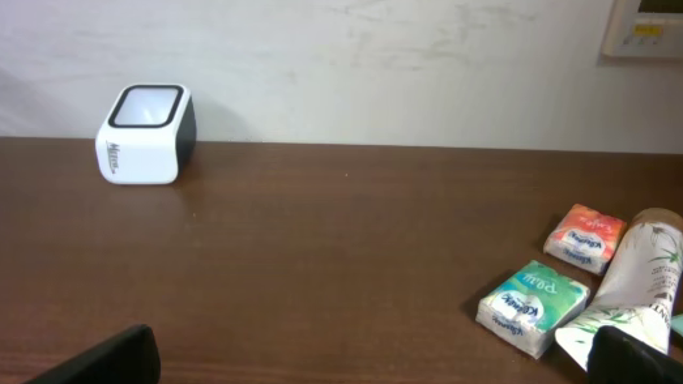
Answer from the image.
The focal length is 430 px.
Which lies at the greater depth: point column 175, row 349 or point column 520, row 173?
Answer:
Point column 520, row 173
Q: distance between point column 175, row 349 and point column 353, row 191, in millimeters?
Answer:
262mm
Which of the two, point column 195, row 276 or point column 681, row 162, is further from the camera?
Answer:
Point column 681, row 162
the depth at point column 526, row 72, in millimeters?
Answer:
562mm
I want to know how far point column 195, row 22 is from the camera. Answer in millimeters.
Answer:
556mm
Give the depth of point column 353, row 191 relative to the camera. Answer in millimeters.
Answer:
503mm
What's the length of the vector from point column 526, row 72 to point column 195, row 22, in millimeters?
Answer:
444mm
